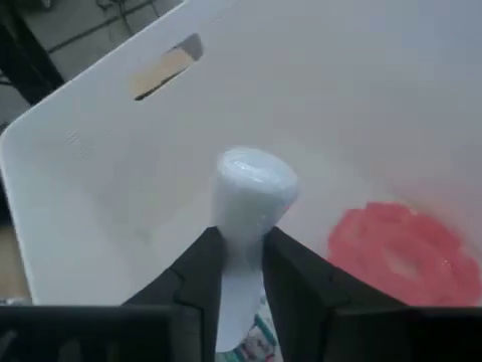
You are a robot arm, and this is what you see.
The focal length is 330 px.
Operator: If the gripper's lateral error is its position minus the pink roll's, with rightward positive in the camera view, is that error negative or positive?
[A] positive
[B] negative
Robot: B
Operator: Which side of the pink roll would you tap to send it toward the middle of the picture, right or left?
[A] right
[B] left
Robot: A
